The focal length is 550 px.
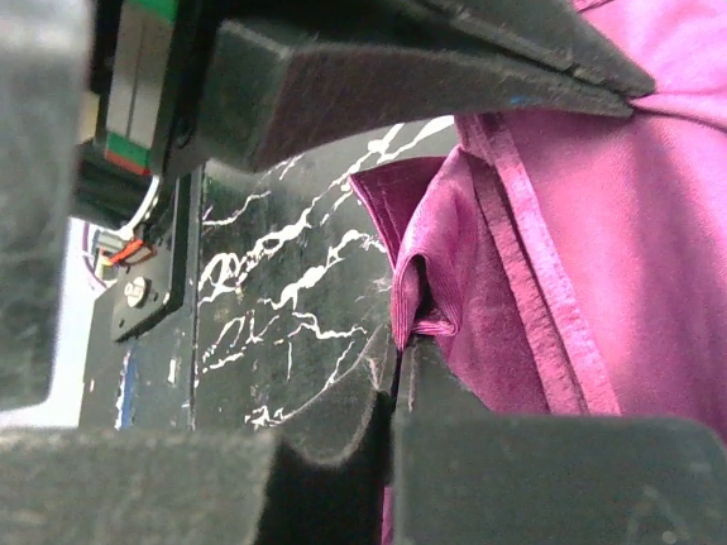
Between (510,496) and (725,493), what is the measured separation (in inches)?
0.48

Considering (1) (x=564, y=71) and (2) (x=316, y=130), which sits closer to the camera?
(2) (x=316, y=130)

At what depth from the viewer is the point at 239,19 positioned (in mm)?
77

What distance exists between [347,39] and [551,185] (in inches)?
3.72

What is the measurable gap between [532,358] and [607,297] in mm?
27

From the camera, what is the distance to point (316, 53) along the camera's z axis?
0.08 metres

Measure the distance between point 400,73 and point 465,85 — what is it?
20 mm

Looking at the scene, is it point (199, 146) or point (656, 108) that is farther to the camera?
point (656, 108)

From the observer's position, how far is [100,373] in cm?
37.6

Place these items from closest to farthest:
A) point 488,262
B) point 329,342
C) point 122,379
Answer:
point 488,262
point 329,342
point 122,379

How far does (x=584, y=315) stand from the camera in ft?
0.48

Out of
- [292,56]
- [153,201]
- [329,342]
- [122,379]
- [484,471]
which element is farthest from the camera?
[153,201]

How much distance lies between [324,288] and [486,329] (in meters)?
0.10

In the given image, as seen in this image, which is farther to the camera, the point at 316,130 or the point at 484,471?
the point at 316,130

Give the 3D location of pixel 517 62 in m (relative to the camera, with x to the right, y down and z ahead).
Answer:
(0.034, -0.046, 0.117)

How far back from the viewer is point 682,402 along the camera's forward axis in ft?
0.41

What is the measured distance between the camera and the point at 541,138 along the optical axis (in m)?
0.16

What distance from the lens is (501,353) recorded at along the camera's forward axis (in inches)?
6.14

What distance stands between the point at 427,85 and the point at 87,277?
412 millimetres

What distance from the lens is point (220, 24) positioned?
0.08m

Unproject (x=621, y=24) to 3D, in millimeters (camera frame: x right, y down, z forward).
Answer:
(71, -69, 143)

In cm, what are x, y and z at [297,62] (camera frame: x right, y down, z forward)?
(-0.9, -2.9, 7.7)

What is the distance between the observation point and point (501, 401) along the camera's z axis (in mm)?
152
